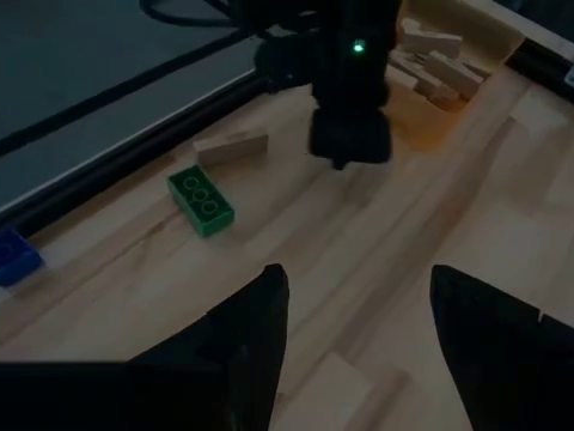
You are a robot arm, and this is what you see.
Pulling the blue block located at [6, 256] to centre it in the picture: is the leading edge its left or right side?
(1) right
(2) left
1
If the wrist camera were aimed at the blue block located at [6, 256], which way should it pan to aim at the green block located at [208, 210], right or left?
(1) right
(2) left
1
